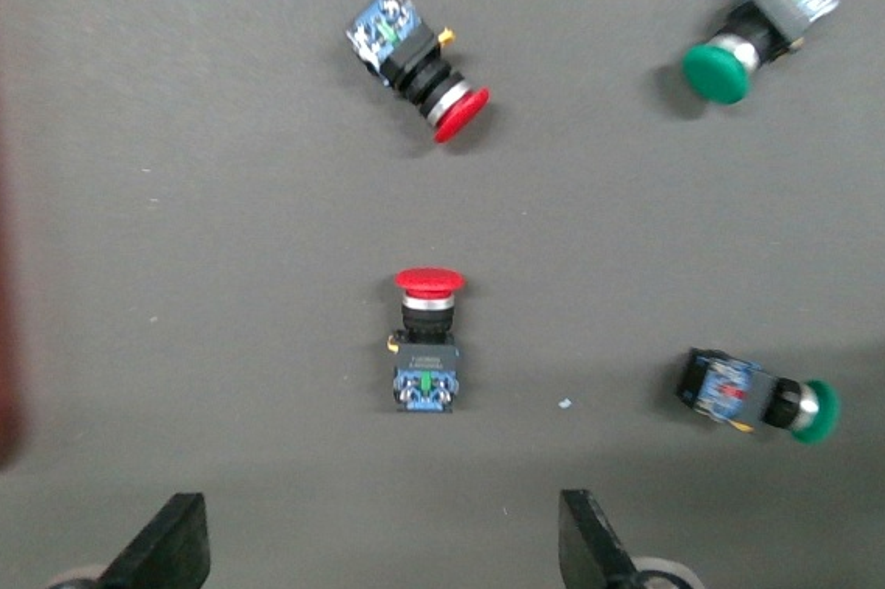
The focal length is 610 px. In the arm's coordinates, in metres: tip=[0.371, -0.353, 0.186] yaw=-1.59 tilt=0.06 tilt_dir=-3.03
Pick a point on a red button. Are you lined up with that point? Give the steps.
Red button: at (426, 345)
Where the gripper would land: (402, 368)
Gap right in the picture ≈ 0.015 m
Gap up in the picture ≈ 0.013 m
Picture right, in the arm's axes = (cos(yaw), sin(yaw)) = (cos(-1.59), sin(-1.59)) = (-0.019, -1.000)
Picture up, in the arm's axes = (-sin(yaw), cos(yaw)) = (1.000, -0.019)
Move = gap right × picture right + gap up × picture up = 0.015 × (-0.019, -1.000) + 0.013 × (1.000, -0.019) = (0.013, -0.015) m
Goal = tip + move = (0.371, -0.353) + (0.013, -0.015) = (0.384, -0.368) m
Distance to move = √(0.013² + (-0.015)²) = 0.01985 m
Lined up (within 0.02 m)? 0.01985 < 0.02, so yes
